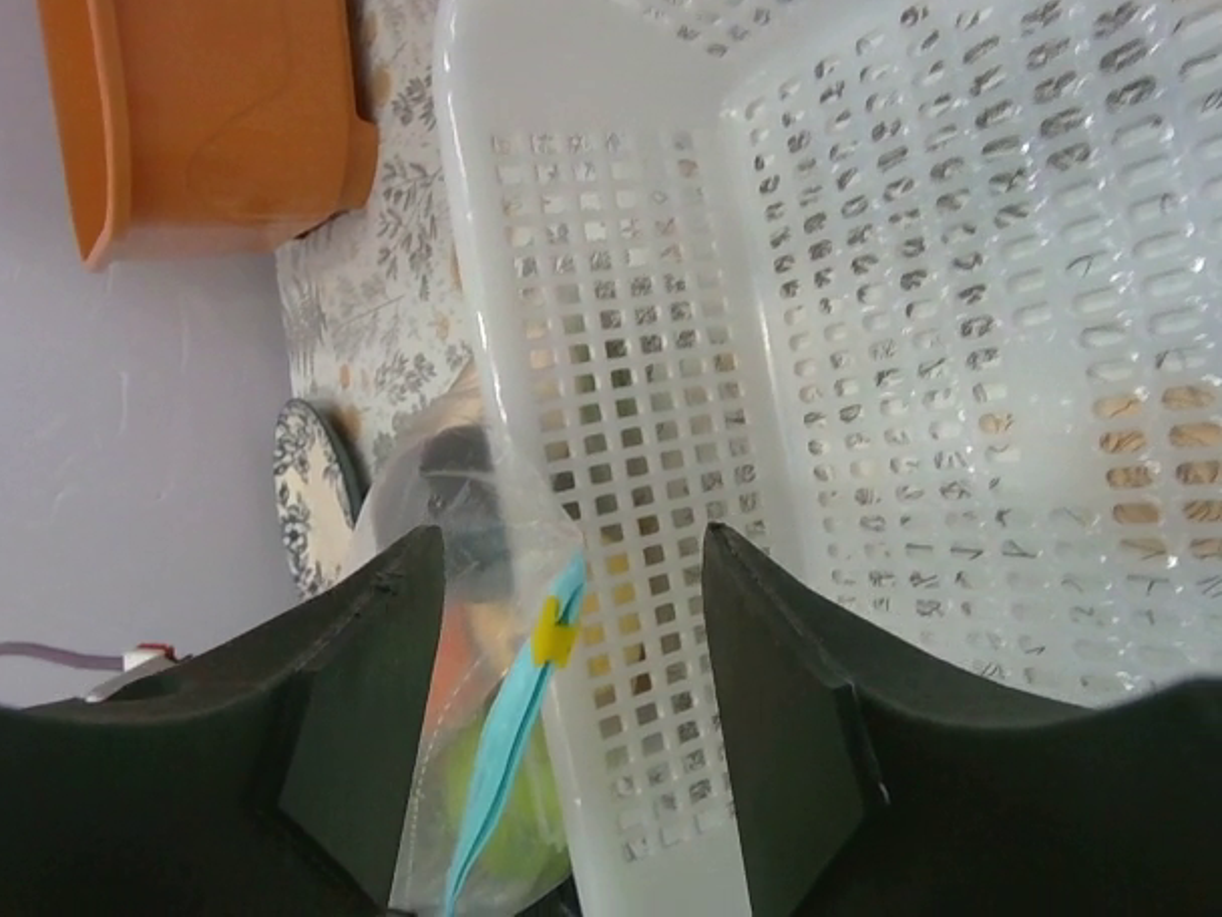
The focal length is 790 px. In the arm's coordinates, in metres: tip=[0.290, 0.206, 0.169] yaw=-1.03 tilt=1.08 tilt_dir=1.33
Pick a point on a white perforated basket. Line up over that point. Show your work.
White perforated basket: pixel (841, 234)
Going straight down, the gripper lands at: (977, 448)
Error right in the image ≈ -0.051 m
Error up in the image ≈ 0.065 m
Image right, in the arm's axes = (cos(yaw), sin(yaw)) = (cos(-1.03), sin(-1.03)) = (0.515, -0.857)
Image up, in the arm's axes = (-sin(yaw), cos(yaw)) = (0.857, 0.515)
Move = error right × image right + error up × image up = -0.051 × (0.515, -0.857) + 0.065 × (0.857, 0.515) = (0.029, 0.077) m
Goal = tip + move = (0.290, 0.206) + (0.029, 0.077) = (0.319, 0.283) m
Distance to move = √(0.029² + 0.077²) = 0.082 m
Lined up before moving (within 0.02 m)? 0.082 ≥ 0.02, so no
